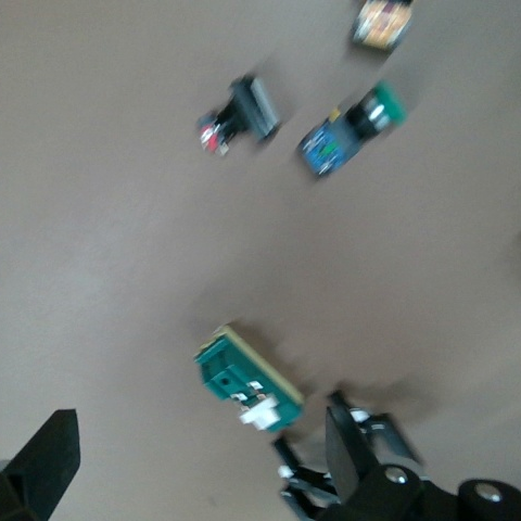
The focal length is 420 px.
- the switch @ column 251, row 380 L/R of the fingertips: Right.
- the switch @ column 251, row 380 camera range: 41.0 cm.
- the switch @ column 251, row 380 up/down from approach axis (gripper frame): Down: 8.4 cm.
